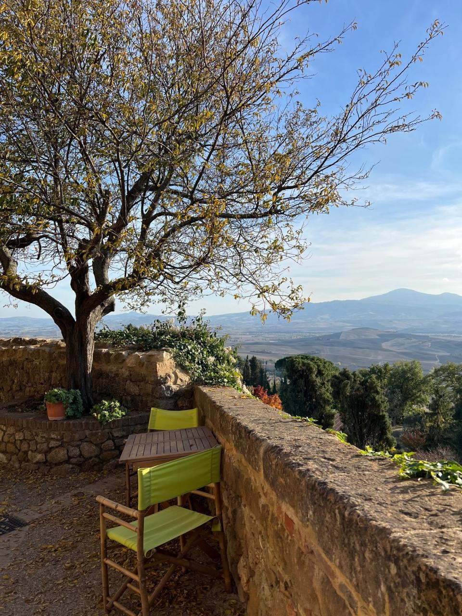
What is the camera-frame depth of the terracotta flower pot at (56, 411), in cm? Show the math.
Edge pixels: (46, 411), (65, 411)
True size across the view ≈ 26.8 cm
Size in the image = 65 - 46 = 19 px
Focal length ≈ 410 px
Distance = focal length * true size / size in the image = 410 * 26.8 / 19 = 578.3 cm
